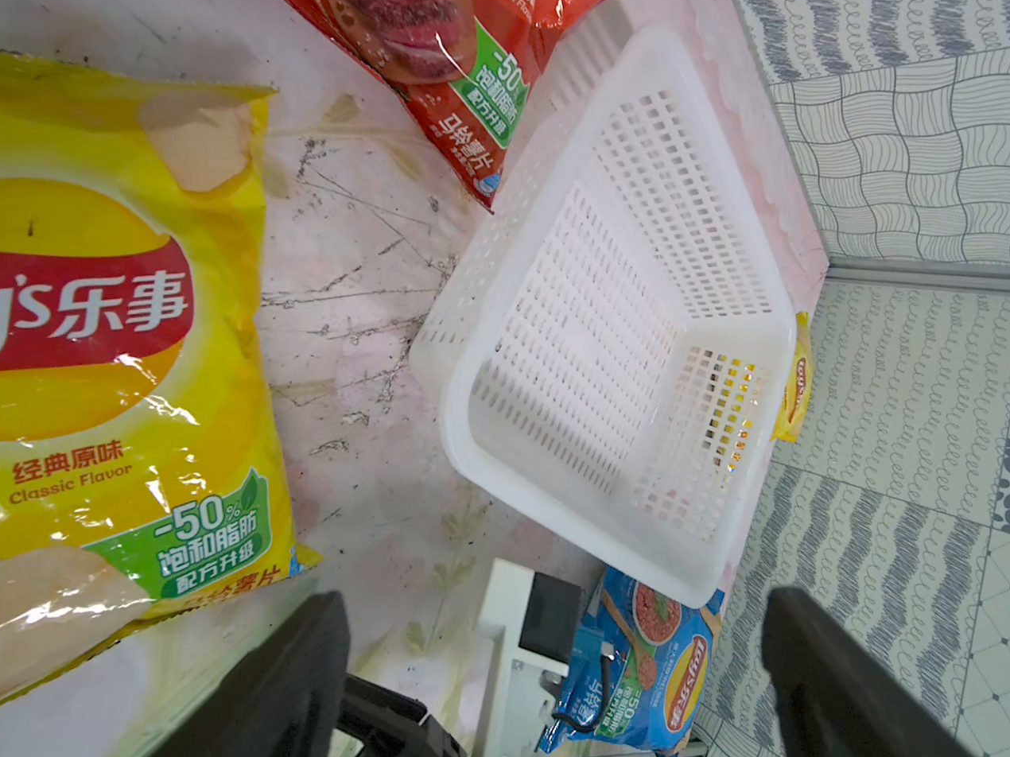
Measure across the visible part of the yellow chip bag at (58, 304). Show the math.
Actual size ~ 18.9 cm
Opposite edges: (58, 64), (58, 669)
Apparent size = 669 - 64 = 605 px
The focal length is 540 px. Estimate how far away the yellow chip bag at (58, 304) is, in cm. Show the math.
Distance = focal length * actual size / apparent size = 540 * 18.9 / 605 = 16.9 cm
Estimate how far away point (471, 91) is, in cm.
27.5
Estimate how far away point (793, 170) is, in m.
0.73
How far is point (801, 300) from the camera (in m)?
0.81
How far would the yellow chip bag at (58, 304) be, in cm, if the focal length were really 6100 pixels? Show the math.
Distance = focal length * actual size / apparent size = 6100 * 18.9 / 605 = 190.6 cm
